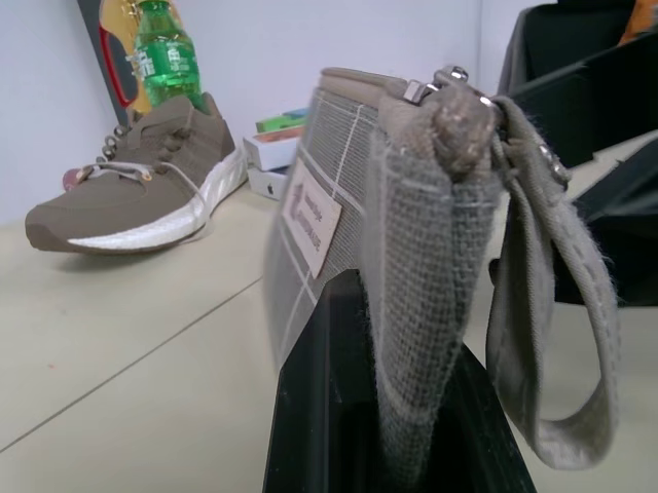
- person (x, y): Not in this picture
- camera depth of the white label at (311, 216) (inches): 5.3
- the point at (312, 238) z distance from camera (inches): 5.2
